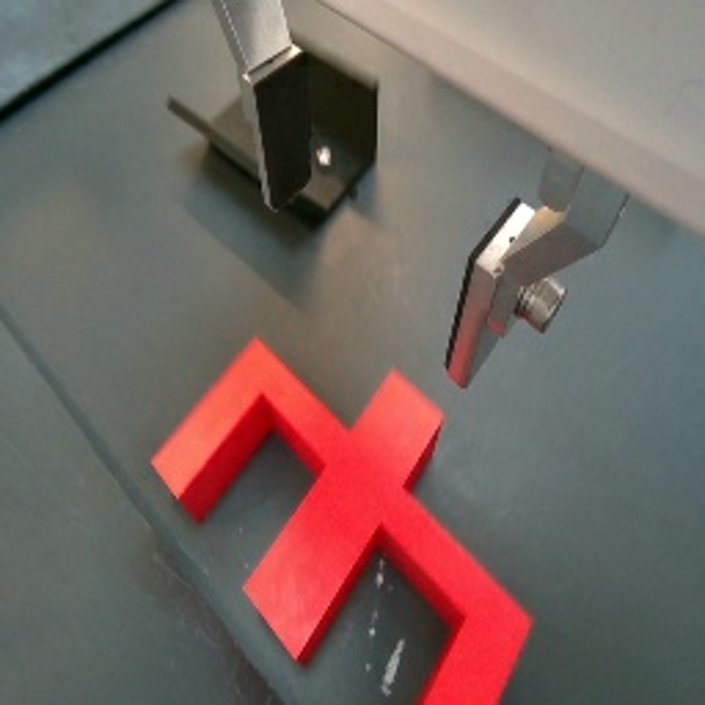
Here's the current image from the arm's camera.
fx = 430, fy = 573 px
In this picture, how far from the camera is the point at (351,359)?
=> around 251 millimeters
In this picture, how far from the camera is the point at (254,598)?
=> around 172 millimeters
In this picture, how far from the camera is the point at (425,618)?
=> around 194 millimeters
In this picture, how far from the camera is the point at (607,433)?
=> around 227 millimeters
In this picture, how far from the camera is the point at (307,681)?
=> around 185 millimeters
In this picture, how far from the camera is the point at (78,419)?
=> around 241 millimeters
